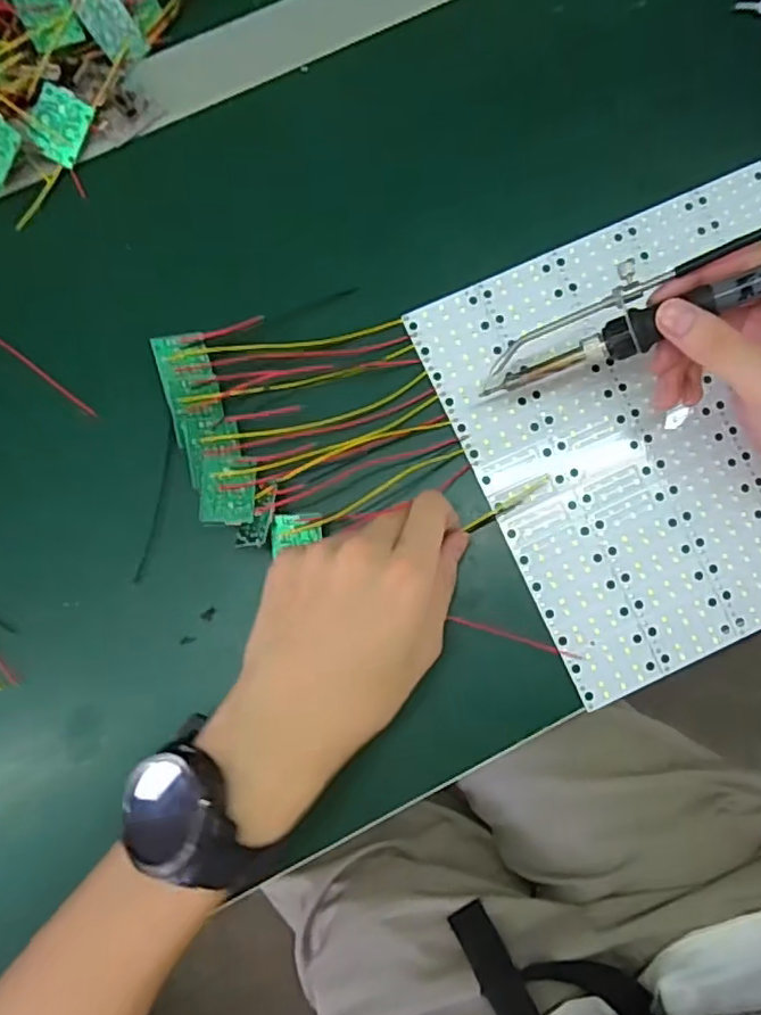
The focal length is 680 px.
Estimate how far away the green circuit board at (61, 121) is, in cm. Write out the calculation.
Opposite edges: (75, 94), (44, 156)
Real span ~ 3.8 cm
Apparent span = sqrt((75 - 44)**2 + (156 - 94)**2) = 69 px
Distance from the camera = focal length * real span / apparent span = 680 * 3.8 / 69 = 37.4 cm
